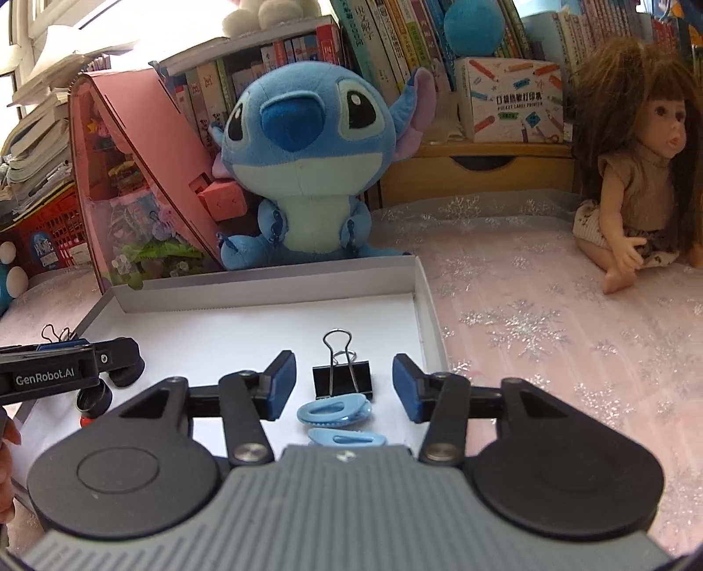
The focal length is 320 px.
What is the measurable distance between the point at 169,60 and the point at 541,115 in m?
0.43

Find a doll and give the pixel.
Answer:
[633, 189]

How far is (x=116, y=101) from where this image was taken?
0.20 m

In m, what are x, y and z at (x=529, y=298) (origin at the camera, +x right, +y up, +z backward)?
(0.141, -0.015, -0.224)

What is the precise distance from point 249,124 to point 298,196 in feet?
0.22

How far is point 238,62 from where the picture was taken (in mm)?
308

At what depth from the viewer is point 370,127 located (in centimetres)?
22.6

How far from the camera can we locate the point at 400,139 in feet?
0.90

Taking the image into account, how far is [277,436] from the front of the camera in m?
0.16

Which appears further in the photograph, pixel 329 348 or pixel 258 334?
pixel 258 334

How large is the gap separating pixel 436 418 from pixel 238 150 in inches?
9.32

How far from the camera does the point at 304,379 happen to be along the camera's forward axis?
0.20 metres

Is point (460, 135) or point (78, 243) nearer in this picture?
point (460, 135)

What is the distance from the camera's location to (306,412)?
16.4cm

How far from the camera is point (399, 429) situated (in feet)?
0.52

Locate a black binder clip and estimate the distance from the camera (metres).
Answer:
(342,378), 0.178 metres

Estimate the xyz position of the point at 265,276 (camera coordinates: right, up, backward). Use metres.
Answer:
(-0.063, 0.002, -0.248)

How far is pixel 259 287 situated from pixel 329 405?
12.1cm
